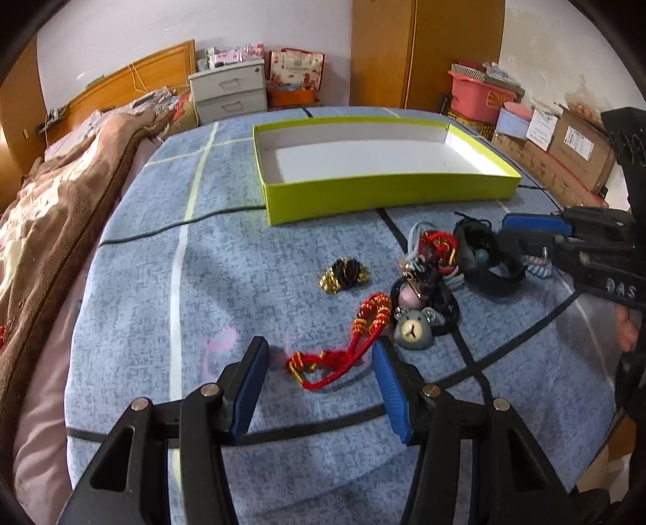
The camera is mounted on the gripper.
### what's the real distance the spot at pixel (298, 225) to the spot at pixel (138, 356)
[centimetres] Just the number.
14.0

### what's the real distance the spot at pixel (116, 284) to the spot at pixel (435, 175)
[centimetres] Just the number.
25.9

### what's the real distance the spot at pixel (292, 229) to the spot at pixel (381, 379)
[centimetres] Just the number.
11.9

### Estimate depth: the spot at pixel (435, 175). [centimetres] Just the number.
16.9

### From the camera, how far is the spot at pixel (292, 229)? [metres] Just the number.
0.175

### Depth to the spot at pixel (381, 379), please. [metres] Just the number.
0.099

